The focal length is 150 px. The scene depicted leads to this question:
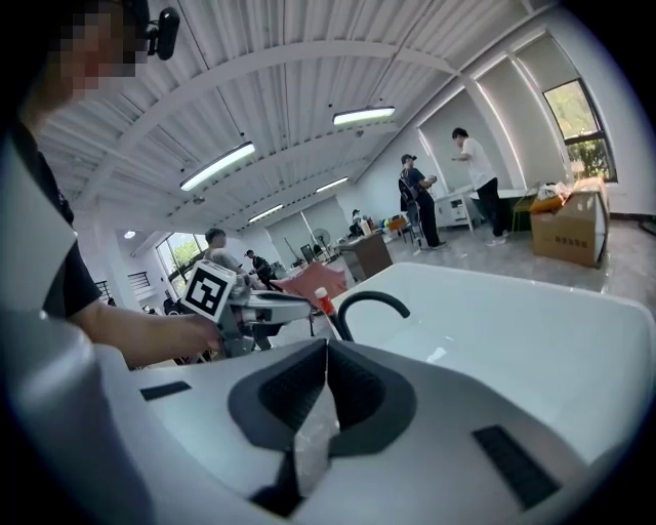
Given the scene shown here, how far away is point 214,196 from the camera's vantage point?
2.465 m

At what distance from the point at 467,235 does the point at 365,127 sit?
122.41 inches

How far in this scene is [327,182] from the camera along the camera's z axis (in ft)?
15.182

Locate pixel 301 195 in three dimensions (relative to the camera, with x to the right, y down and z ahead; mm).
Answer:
(-905, -2082, 4554)

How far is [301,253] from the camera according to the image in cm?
511.2

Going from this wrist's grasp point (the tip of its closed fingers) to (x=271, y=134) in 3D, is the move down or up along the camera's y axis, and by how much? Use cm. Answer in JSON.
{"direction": "up", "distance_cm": 209.1}

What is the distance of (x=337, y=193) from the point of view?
5.088 meters

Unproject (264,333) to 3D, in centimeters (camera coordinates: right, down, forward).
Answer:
(-11.9, 13.0, 25.1)

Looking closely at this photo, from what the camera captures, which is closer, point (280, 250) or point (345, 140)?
point (345, 140)

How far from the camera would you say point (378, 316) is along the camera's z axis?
1.090 meters

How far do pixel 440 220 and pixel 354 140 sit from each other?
9.325 ft

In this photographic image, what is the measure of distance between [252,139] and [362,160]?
3.911 metres

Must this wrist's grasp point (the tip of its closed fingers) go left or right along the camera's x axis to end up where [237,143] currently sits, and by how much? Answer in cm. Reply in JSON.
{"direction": "left", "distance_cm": 139.7}

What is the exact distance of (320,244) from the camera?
202.49 inches

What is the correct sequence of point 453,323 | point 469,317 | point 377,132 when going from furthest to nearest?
point 377,132 > point 453,323 > point 469,317

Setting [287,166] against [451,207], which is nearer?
[451,207]

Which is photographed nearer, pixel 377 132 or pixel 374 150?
pixel 377 132

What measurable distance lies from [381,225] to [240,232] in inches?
195.99

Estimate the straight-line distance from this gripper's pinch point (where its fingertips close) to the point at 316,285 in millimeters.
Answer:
1372

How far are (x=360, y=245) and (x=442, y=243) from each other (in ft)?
5.617

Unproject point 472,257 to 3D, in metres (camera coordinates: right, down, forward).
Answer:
(1.924, -0.053, 1.664)

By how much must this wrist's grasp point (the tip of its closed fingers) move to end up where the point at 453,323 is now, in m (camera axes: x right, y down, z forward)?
(0.761, 0.327, 0.655)

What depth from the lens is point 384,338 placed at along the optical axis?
1.073 m

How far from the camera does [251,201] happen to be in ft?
12.714

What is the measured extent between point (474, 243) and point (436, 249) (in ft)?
2.187

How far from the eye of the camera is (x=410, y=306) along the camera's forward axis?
1.113 meters

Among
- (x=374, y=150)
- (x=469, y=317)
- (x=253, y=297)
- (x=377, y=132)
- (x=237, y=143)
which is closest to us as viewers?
(x=253, y=297)
